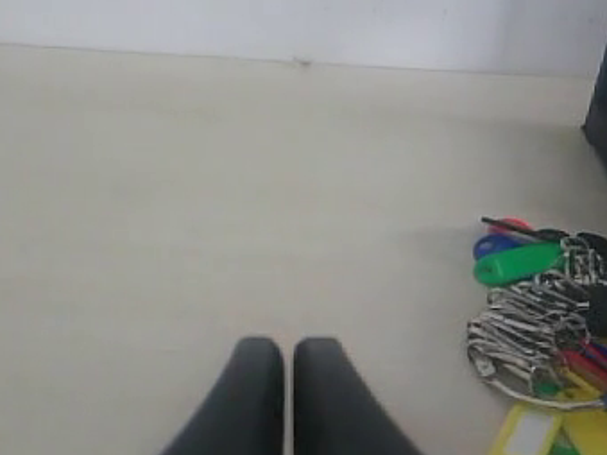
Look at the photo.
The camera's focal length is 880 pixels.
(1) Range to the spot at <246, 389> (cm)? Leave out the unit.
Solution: 9.8
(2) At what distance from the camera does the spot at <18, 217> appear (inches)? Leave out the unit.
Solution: 19.2
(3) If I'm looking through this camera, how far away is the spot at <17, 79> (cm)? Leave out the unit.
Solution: 63.3
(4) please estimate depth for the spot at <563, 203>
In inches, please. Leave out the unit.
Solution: 21.1
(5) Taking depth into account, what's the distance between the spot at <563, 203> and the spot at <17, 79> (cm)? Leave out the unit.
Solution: 38.7
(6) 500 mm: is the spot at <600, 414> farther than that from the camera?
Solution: No.
